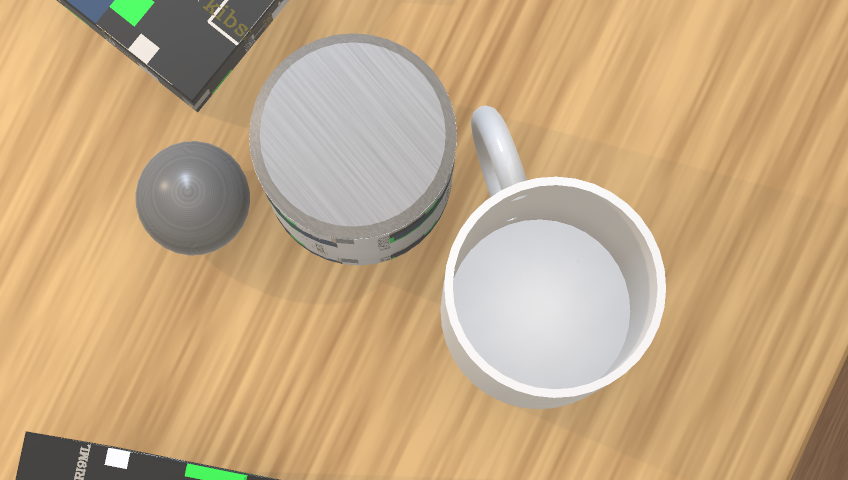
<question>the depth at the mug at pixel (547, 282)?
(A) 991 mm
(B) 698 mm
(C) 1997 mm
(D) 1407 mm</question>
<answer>(A)</answer>
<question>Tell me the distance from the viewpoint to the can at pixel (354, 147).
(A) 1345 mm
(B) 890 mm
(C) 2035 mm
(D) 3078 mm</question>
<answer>(B)</answer>
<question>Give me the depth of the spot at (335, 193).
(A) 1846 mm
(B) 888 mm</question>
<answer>(B)</answer>
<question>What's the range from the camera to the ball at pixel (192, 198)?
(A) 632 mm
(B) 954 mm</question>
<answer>(B)</answer>
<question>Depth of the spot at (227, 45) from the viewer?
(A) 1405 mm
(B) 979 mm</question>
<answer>(B)</answer>
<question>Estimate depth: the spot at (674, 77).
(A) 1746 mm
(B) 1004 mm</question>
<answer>(B)</answer>
